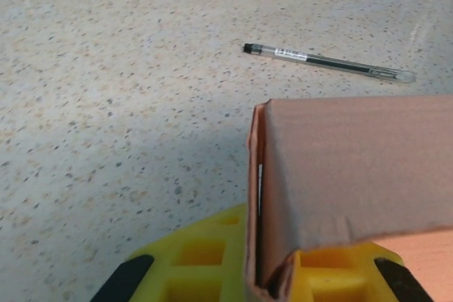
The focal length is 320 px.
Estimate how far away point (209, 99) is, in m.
0.22
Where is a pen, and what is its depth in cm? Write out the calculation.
Pixel: (373, 71)
Edge pixels: (243, 47), (415, 78)
Apparent span = sqrt((415 - 243)**2 + (78 - 47)**2) = 175 px
Real span ~ 14.9 cm
Distance = focal length * real span / apparent span = 320 * 14.9 / 175 = 27.2 cm
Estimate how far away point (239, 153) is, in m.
0.20
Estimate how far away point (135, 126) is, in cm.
20.1
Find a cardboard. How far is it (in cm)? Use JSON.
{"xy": [361, 168], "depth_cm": 5.8}
